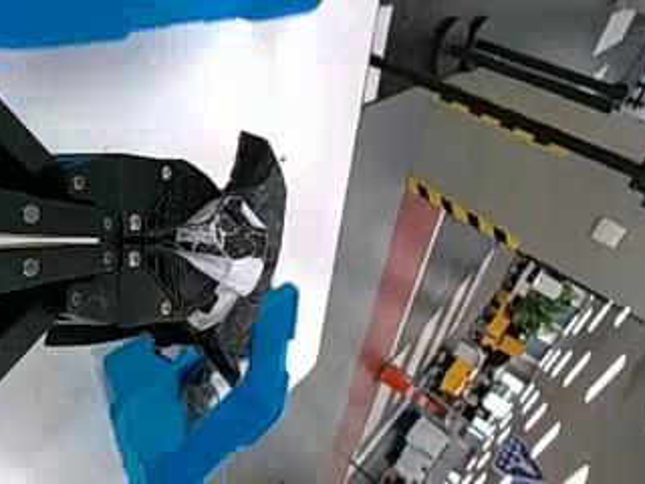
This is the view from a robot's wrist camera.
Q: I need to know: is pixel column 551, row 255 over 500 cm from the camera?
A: No.
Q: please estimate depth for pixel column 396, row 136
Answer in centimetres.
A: 240 cm.
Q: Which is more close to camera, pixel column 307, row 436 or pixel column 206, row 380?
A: Pixel column 206, row 380.
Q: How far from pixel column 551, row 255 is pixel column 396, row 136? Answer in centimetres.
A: 109 cm.
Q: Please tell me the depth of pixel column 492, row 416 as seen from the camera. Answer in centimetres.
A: 780 cm.
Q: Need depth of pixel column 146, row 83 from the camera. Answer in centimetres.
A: 34 cm.
